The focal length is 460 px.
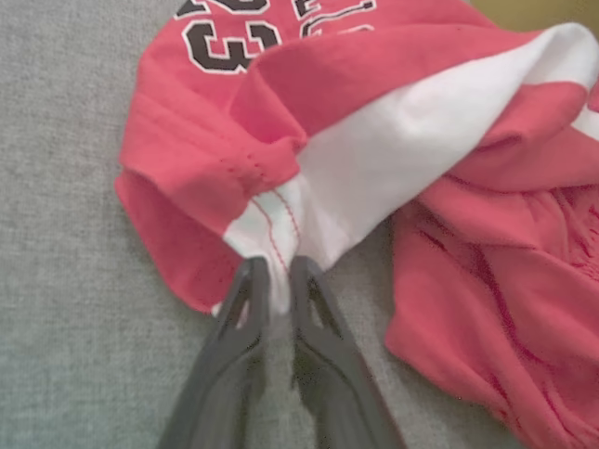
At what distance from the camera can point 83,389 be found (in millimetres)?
89

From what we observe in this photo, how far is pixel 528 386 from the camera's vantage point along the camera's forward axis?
0.12 metres

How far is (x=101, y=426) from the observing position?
8.8 centimetres

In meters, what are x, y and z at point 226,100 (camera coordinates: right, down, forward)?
(-0.020, -0.033, 0.122)

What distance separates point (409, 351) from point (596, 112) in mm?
134

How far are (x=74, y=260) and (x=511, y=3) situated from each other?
30.64 inches

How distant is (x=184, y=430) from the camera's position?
0.201ft

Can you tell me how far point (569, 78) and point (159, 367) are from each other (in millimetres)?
133

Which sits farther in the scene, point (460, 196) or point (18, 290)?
point (460, 196)

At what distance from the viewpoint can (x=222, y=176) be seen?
10.1cm

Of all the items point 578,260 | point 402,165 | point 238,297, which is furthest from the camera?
point 578,260

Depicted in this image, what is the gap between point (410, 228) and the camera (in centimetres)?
13.7

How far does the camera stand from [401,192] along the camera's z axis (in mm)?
120

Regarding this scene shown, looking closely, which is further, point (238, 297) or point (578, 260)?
point (578, 260)

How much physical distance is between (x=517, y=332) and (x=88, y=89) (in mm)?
139

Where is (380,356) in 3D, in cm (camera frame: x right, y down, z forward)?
(2.3, 3.8, 13.0)

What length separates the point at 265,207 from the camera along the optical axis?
10.8 cm
